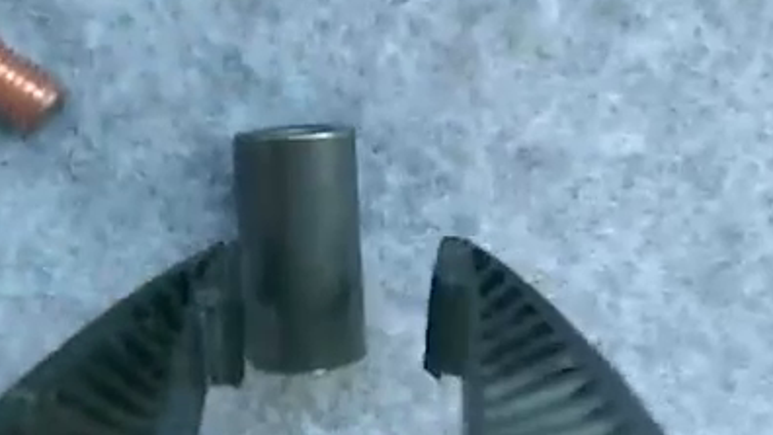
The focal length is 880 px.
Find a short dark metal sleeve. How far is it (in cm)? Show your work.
Pixel: (297, 197)
Edge pixels: (293, 128), (306, 371)
Span in the image = √((306 − 293)² + (371 − 128)²) = 243 px
Actual span ≈ 3.3 cm
Distance = focal length × actual span ÷ span in the image = 880 × 3.3 ÷ 243 = 12.0 cm
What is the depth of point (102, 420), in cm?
9.1
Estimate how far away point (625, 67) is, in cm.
14.2
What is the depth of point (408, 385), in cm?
14.4
